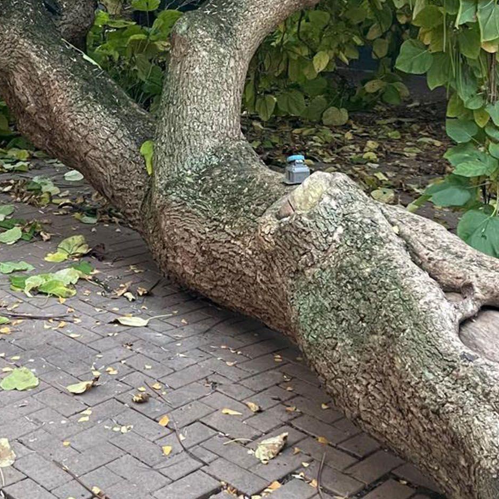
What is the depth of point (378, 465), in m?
2.982
